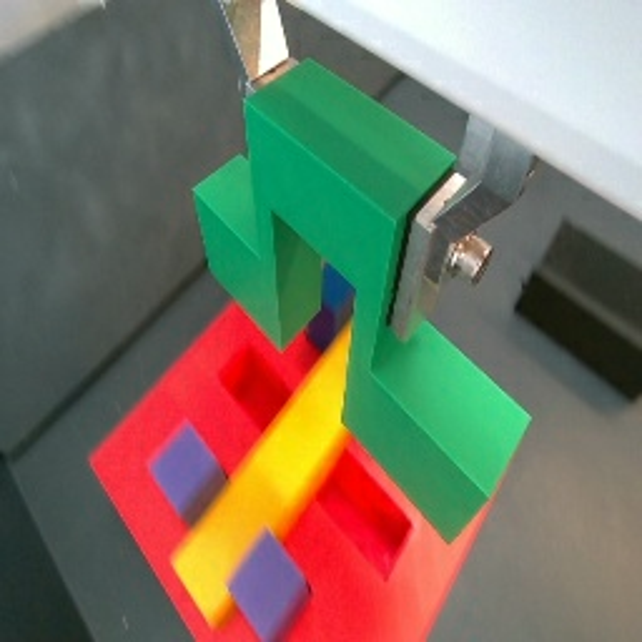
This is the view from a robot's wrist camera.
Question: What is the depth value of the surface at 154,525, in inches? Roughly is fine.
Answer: Roughly 11 in

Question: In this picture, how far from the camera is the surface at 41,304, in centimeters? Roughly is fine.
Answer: Roughly 35 cm

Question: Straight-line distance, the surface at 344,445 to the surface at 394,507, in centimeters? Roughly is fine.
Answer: Roughly 5 cm

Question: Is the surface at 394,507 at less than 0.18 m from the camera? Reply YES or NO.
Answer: NO

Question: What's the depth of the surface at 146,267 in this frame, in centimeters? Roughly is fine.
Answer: Roughly 40 cm

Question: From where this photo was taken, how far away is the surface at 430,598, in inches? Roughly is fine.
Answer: Roughly 10 in

